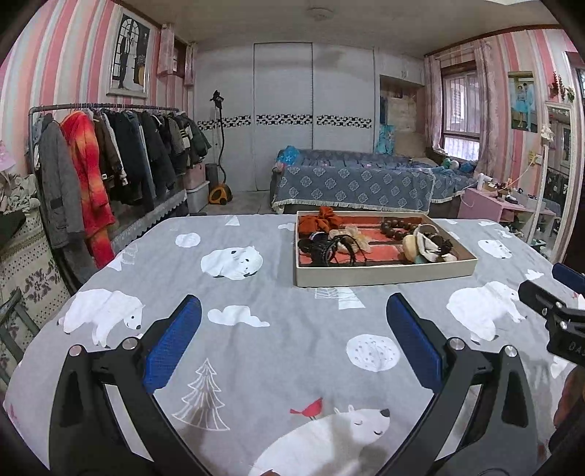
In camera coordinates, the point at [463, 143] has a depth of 2.47 m.
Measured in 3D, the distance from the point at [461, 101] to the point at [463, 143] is 0.68 m.
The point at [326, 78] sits 2.91 m from the camera.
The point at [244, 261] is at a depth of 0.38 m.
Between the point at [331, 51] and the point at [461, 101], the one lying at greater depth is the point at [331, 51].
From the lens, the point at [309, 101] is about 3.08 m away.
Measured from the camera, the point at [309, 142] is 3.36 m away.
